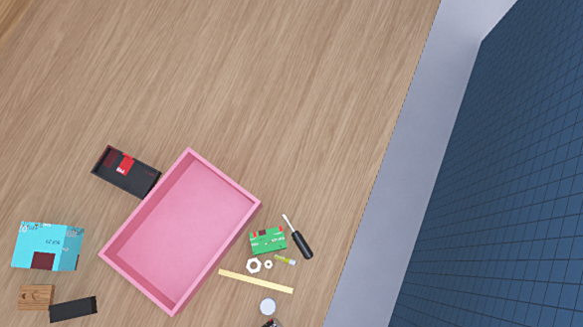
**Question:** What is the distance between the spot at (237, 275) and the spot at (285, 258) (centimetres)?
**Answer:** 10.0 cm

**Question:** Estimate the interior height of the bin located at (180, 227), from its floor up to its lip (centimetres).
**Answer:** 6.3 cm

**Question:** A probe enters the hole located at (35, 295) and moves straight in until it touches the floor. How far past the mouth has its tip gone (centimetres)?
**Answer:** 0.6 cm

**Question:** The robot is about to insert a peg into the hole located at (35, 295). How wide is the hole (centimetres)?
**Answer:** 1.6 cm

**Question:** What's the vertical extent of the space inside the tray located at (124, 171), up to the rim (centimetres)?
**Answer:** 1.6 cm

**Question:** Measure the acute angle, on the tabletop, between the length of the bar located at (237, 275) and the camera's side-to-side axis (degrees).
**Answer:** 14°

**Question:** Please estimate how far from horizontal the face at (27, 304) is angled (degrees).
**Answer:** 1°

